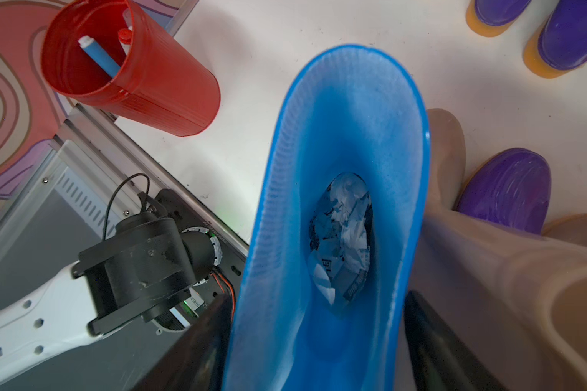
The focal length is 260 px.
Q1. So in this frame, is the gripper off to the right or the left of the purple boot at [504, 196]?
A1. left

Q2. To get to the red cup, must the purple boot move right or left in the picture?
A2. left

